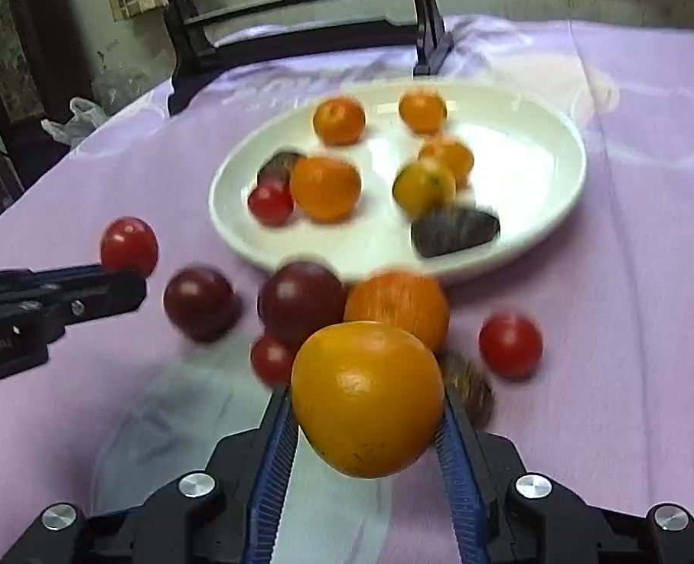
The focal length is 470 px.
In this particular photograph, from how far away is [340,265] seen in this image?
0.27 m

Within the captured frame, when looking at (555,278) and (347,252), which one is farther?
(347,252)

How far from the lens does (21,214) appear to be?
453 mm

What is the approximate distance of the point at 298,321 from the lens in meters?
0.20

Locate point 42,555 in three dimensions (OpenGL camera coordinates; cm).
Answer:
(-4.8, -4.2, -5.3)

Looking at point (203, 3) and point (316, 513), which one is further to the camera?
point (203, 3)

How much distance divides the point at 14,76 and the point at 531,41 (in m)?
1.74

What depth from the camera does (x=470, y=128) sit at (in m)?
0.36

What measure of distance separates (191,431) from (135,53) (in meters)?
1.56

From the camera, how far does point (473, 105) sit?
364 mm

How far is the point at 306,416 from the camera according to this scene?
0.355ft

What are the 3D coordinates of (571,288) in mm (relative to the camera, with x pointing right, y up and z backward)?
(118, -3, -229)

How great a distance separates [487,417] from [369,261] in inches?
4.63

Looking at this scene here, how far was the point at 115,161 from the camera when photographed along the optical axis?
48.7 cm

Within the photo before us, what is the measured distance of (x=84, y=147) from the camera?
1.778 feet

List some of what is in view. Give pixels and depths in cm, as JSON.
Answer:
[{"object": "plate", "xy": [540, 138], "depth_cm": 31.2}]

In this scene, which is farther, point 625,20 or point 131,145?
point 625,20

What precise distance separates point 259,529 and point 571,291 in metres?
0.21
